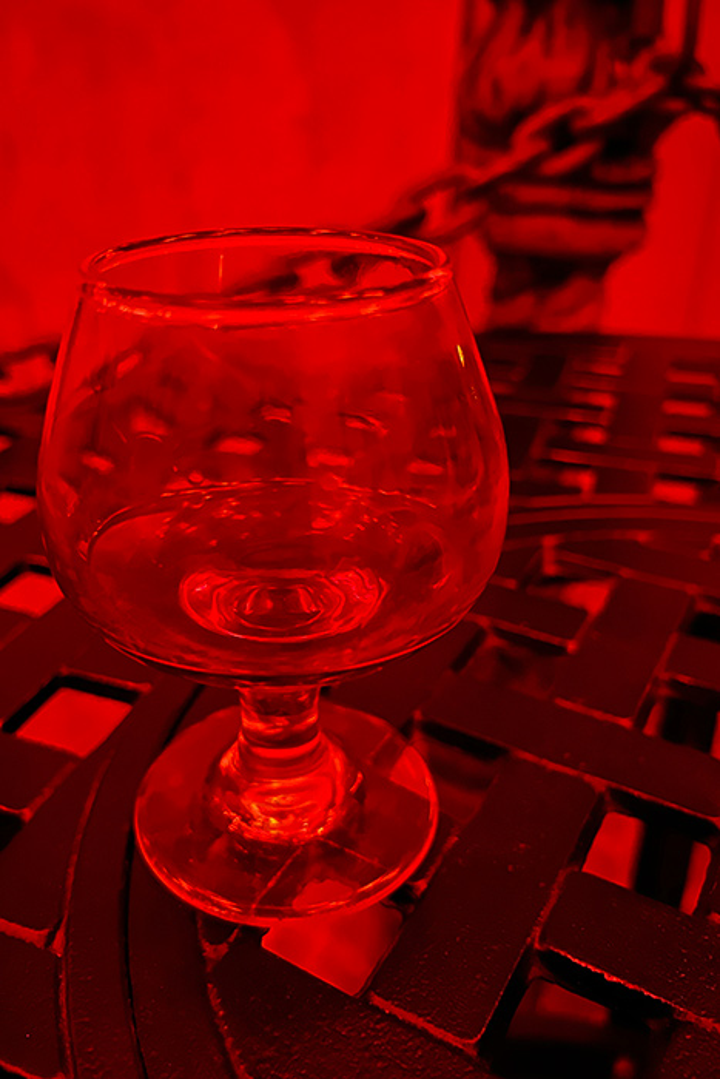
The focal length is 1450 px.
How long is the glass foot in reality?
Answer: 0.053 m
